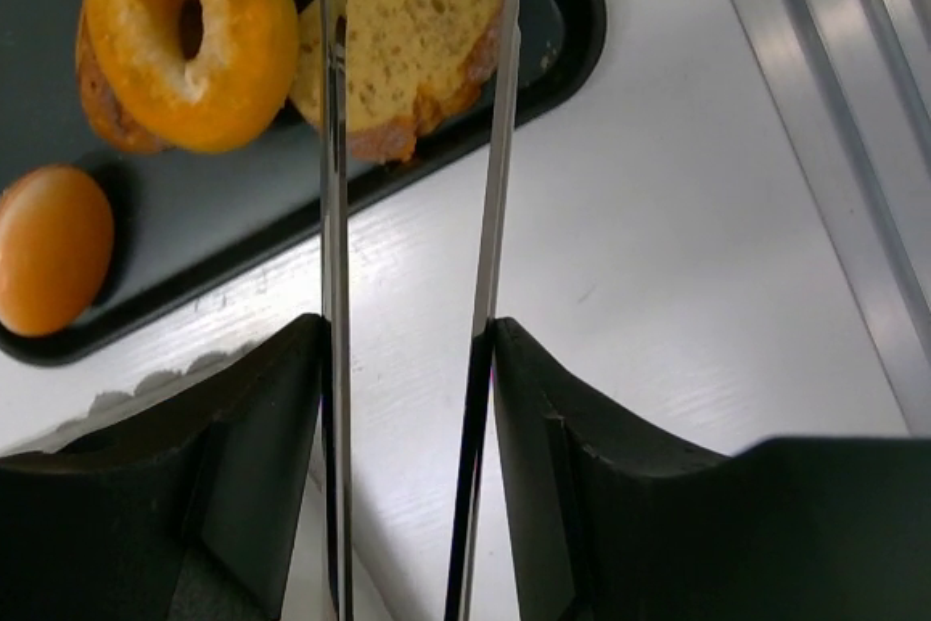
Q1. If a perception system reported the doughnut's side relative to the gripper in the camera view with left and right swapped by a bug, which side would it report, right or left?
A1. right

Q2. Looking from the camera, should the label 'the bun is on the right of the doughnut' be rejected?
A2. yes

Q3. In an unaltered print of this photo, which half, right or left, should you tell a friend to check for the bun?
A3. left

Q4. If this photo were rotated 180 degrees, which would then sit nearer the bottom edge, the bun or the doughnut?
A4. the doughnut

